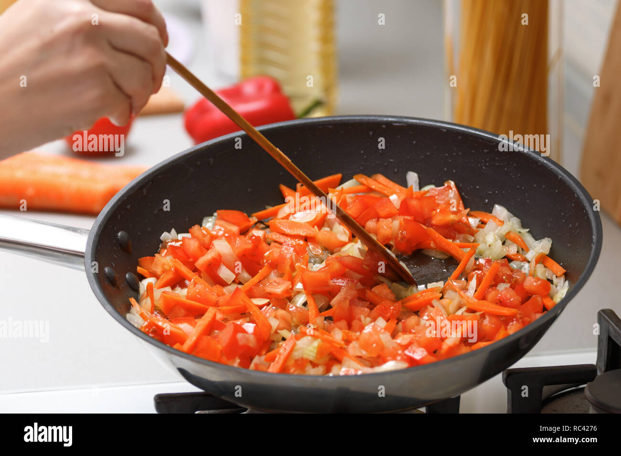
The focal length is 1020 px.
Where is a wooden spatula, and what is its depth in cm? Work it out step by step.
Position in the image: (293, 171)
Edge pixels: (166, 53), (414, 282)
Apparent size = √((414 - 166)² + (282 - 53)²) = 338 px
True size ≈ 17.4 cm
Depth = focal length × true size / apparent size = 1020 × 17.4 / 338 = 52.5 cm
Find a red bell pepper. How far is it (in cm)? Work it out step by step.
Position in the image: (244, 102)
Edge pixels: (185, 125), (284, 95)
Apparent size = √((284 - 185)² + (125 - 95)²) = 103 px
True size ≈ 9.5 cm
Depth = focal length × true size / apparent size = 1020 × 9.5 / 103 = 94.1 cm
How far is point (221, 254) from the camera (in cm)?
58.4
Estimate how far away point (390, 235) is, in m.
0.602
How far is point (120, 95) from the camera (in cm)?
53.3
